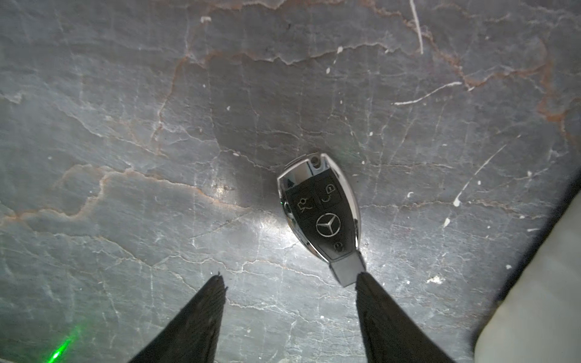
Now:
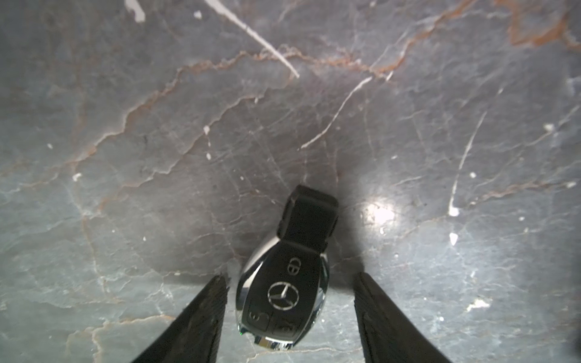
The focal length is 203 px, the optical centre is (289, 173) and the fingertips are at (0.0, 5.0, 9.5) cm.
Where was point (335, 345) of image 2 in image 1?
[324, 276]
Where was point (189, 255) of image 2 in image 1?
[258, 143]
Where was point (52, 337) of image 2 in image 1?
[52, 159]
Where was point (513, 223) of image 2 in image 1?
[483, 228]
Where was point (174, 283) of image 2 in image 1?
[227, 162]
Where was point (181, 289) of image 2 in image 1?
[228, 170]
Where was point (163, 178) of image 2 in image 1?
[281, 66]
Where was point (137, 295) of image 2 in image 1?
[183, 156]
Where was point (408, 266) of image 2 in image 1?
[410, 230]
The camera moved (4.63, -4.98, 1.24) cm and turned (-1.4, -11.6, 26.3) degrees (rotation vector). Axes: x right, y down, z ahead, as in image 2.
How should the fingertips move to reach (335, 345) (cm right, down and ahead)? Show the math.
Match in image 1: (324, 276)
Lens distortion: small
Corrected for the turn = (324, 276) rotated by (1.4, 11.6, -26.3) degrees = (412, 240)
Disparity in y = 240 - 345 = -105 px
Pixels from centre = 240 - 173 = 67 px
Depth = (focal length · move down - pixels from centre · move ahead) / disparity = (203 · (-4.98) - 67 · 1.24) / (-105) = (-1010.94 - 83.08) / (-105) = -1094.02 / (-105) = 10.4 cm
Right of the camera ≈ 2.3 cm
Down from the camera ≈ 8.2 cm
Offset = (right, down, depth) - fingertips = (2.3, 8.2, 10.4) - (0.0, 5.0, 9.5) = (2.3, 3.2, 0.9) cm
Is that point where the fingertips would close? no
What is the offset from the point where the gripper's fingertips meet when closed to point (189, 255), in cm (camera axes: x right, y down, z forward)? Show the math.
Match in image 1: (258, 143)
Lens distortion: small
Corrected for the turn = (258, 143) rotated by (1.4, 11.6, -26.3) degrees = (287, 146)
Disparity in y = 146 - 255 = -109 px
Pixels from centre = 146 - 173 = -27 px
Depth = (focal length · move down - pixels from centre · move ahead) / disparity = (203 · (-4.98) - (-27) · 1.24) / (-109) = (-1010.94 - (-33.48)) / (-109) = -977.46 / (-109) = 9.0 cm
Right of the camera ≈ -4.4 cm
Down from the camera ≈ 3.4 cm
Offset = (right, down, depth) - fingertips = (-4.4, 3.4, 9.0) - (0.0, 5.0, 9.5) = (-4.4, -1.6, -0.5) cm
Is that point where the fingertips would close? maybe
